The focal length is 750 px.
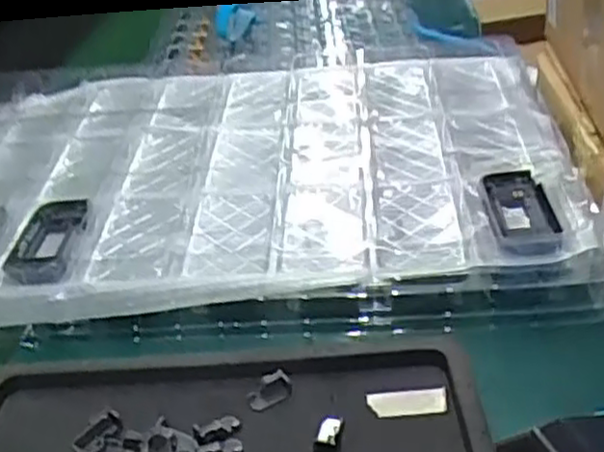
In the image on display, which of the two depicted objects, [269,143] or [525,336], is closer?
[525,336]

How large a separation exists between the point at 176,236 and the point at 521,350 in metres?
0.21

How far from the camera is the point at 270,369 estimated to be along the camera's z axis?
1.261 ft

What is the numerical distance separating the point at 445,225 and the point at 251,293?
131 millimetres

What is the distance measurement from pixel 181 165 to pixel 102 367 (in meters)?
0.17

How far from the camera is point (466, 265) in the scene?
420mm

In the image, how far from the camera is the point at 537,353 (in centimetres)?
41.7

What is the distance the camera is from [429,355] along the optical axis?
1.271 ft

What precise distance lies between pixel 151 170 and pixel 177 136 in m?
0.06

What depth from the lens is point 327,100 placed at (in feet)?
2.00

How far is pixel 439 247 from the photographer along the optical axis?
437mm

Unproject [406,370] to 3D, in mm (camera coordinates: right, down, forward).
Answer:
(53, 74, 383)

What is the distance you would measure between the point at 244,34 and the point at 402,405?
1.663 feet

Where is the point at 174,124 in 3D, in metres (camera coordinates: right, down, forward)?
(-0.095, -0.076, 0.561)

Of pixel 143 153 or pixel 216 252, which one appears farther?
pixel 143 153

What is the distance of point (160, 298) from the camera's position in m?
0.42

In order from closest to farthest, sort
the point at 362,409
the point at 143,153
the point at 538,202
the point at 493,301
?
the point at 362,409
the point at 493,301
the point at 538,202
the point at 143,153

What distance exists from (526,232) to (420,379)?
0.12 metres

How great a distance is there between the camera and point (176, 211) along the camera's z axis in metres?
0.48

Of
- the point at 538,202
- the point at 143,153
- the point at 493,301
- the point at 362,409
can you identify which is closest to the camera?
the point at 362,409

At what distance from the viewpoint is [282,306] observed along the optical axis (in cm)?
42.2

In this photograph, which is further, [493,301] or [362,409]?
[493,301]

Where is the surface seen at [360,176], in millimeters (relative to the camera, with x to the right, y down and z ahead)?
(39, -33, 496)
